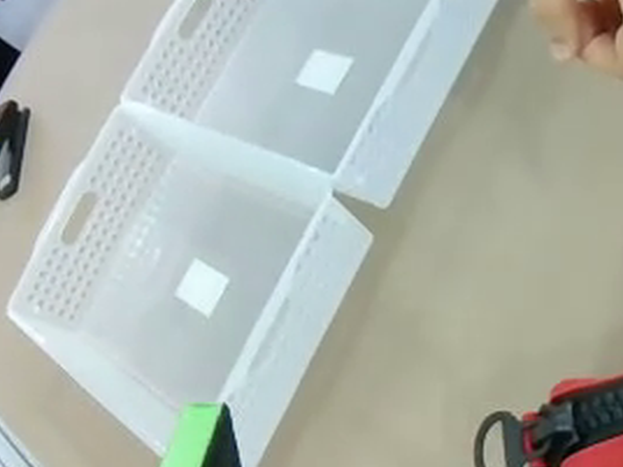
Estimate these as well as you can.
Operator: Out of pixel (305, 168) and pixel (54, 45), which is closer in?
Robot: Pixel (305, 168)
Operator: I want to know how far pixel (98, 386) is from the camera. Round it.
Robot: 63 cm
Operator: Is the distance from the camera to pixel (473, 22) smaller than the distance from the camera to pixel (621, 338)?
Robot: Nope
